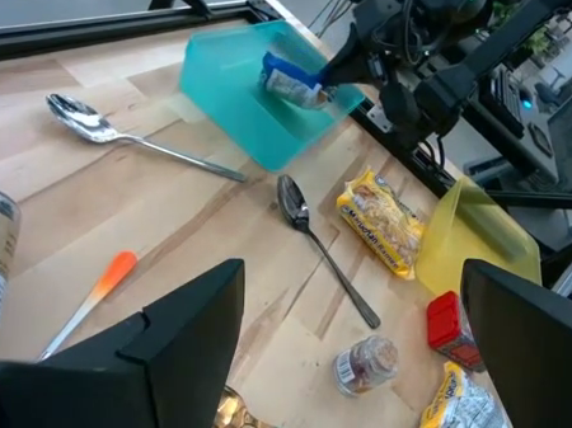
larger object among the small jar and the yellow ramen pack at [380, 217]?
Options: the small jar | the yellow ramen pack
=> the yellow ramen pack
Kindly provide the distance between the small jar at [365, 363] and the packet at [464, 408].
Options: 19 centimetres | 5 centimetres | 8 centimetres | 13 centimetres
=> 13 centimetres
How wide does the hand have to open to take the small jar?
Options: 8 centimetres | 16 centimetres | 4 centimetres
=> 4 centimetres
